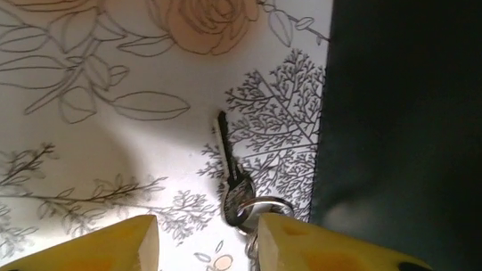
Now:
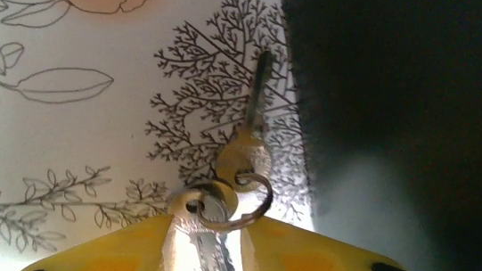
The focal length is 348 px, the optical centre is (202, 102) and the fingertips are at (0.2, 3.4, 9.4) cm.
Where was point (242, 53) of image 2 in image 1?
[289, 100]
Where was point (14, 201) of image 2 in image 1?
[82, 197]
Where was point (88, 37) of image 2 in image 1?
[180, 70]
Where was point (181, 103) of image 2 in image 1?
[234, 133]
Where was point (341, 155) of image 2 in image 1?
[340, 189]
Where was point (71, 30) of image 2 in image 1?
[169, 63]
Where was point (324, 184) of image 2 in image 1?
[322, 210]
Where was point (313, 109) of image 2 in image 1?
[328, 149]
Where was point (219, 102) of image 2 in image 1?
[262, 136]
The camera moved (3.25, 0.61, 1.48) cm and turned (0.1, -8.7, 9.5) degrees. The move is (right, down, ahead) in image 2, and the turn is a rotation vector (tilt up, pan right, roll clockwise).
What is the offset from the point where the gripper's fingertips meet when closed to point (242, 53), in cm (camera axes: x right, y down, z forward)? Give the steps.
Same point in image 1: (289, 100)
Lens distortion: small
Without the rotation = (289, 100) rotated by (-0.1, 8.7, -9.5) degrees = (346, 81)
Disparity in x = 346 - 242 = 104 px
Pixels from centre = 346 - 202 = 144 px
Depth = (focal length · move right - pixels from centre · move ahead) / disparity = (348 · 3.25 - 144 · 1.48) / 104 = (1131 - 213.12) / 104 = 917.88 / 104 = 8.8 cm
Right of the camera = (x - centre x) · depth / focal length = (242 - 202) · 8.8 / 348 = 1.0 cm
Down from the camera = (y - centre y) · depth / focal length = (53 - 102) · 8.8 / 348 = -1.2 cm
Offset = (right, down, depth) - fingertips = (1.0, -1.2, 8.8) - (0.2, 3.4, 9.4) = (0.8, -4.6, -0.6) cm
Is that point where the fingertips would close? no
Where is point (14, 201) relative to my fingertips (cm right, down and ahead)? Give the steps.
Same point in image 1: (82, 197)
Lens distortion: small
Without the rotation = (82, 197) rotated by (-0.1, 8.7, -9.5) degrees = (155, 208)
Disparity in x = 155 - 14 = 141 px
Pixels from centre = 155 - 202 = -47 px
Depth = (focal length · move right - pixels from centre · move ahead) / disparity = (348 · 3.25 - (-47) · 1.48) / 141 = (1131 - (-69.56)) / 141 = 1200.56 / 141 = 8.5 cm
Right of the camera = (x - centre x) · depth / focal length = (14 - 202) · 8.5 / 348 = -4.6 cm
Down from the camera = (y - centre y) · depth / focal length = (201 - 102) · 8.5 / 348 = 2.4 cm
Offset = (right, down, depth) - fingertips = (-4.6, 2.4, 8.5) - (0.2, 3.4, 9.4) = (-4.8, -1.0, -0.9) cm
Is that point where the fingertips would close? maybe
